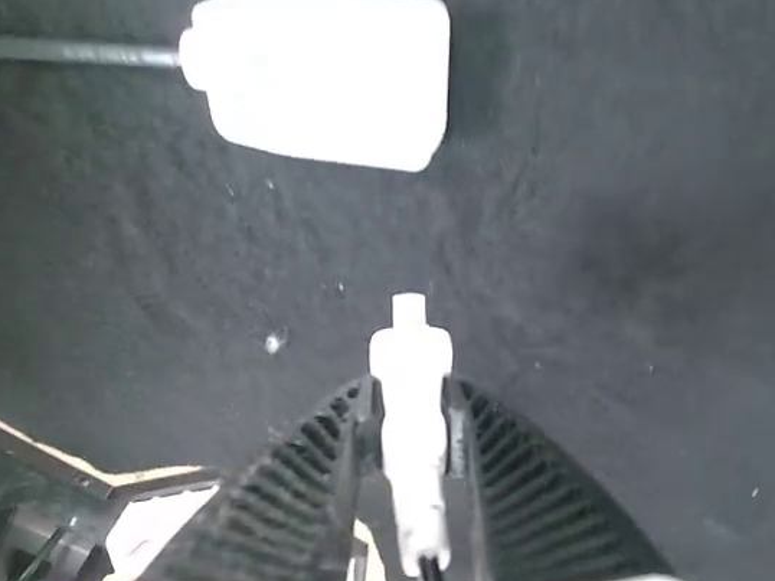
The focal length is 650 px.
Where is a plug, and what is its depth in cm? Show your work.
Pixel: (411, 355)
Opposite edges: (381, 435), (447, 435)
Size in the image = 447 - 381 = 66 px
Real size ≈ 1.3 cm
Distance from the camera = focal length · real size / size in the image = 650 · 1.3 / 66 = 12.8 cm
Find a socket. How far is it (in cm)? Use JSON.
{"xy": [320, 75], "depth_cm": 13.3}
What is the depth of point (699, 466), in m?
0.20
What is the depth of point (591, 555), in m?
0.09
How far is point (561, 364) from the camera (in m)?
0.19
